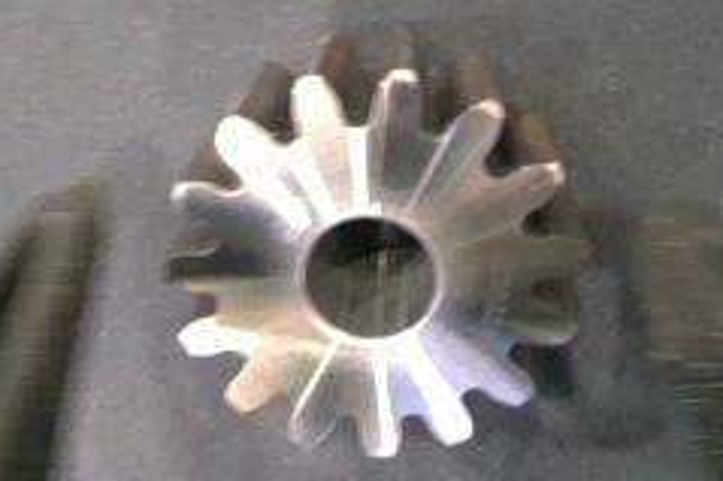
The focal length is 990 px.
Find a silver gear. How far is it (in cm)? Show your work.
Pixel: (370, 267)
Endpoints: (179, 273), (587, 253)
Apparent size = sqrt((587 - 179)^2 + (273 - 253)^2) = 408 px
True size ≈ 4.6 cm
Depth = focal length * true size / apparent size = 990 * 4.6 / 408 = 11.2 cm
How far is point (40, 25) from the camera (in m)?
0.146
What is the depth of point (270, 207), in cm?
10.9
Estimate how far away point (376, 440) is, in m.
0.116
